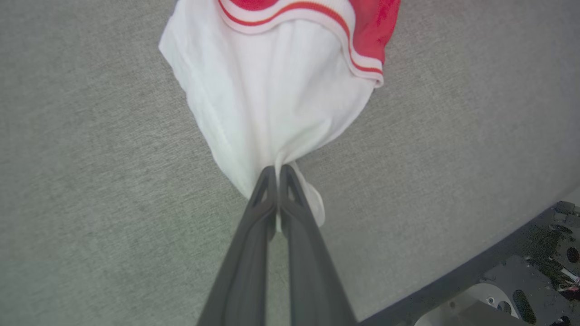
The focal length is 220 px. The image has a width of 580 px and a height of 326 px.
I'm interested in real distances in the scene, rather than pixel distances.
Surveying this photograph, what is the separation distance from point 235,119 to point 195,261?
0.082 meters

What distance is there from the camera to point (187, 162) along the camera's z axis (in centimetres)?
12.6

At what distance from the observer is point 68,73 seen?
0.131 m

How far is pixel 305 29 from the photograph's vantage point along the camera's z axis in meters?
0.117

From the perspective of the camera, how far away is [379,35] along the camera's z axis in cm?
13.7

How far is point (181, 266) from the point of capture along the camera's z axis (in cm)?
12.2

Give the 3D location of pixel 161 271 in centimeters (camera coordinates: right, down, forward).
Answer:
(-7.1, 6.4, 12.1)

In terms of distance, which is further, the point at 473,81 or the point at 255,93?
the point at 473,81

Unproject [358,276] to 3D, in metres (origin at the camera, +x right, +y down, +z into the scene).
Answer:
(0.041, 0.071, 0.130)

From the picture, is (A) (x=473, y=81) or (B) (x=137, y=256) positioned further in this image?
(A) (x=473, y=81)

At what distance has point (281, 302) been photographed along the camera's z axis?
5.05 inches

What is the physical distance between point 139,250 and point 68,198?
5.1 centimetres

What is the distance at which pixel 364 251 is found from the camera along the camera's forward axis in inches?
5.17

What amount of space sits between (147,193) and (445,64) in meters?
0.202

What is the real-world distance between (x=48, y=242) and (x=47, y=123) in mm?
70

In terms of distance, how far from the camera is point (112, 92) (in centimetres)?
12.9

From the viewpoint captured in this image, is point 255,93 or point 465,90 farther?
point 465,90

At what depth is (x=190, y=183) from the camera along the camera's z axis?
125 millimetres

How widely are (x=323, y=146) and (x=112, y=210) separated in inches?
4.94

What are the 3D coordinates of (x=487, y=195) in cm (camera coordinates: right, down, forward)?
(13.0, 2.6, 14.0)

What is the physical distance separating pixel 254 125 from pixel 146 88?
7.2cm
